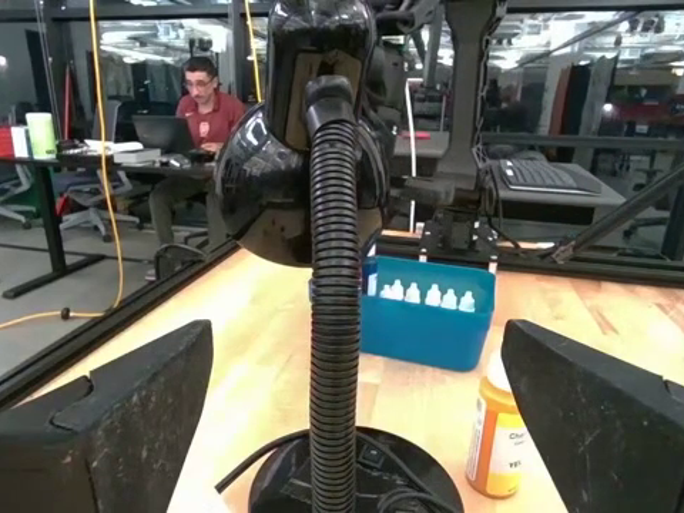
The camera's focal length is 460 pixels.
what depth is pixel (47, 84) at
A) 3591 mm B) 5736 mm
A
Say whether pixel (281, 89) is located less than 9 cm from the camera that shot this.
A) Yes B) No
B
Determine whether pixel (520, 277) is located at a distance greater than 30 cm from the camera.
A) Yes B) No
A
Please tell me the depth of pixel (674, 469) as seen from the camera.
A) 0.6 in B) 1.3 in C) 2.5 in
C
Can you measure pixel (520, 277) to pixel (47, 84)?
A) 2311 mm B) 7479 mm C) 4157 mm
C
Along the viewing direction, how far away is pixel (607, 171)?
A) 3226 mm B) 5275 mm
A
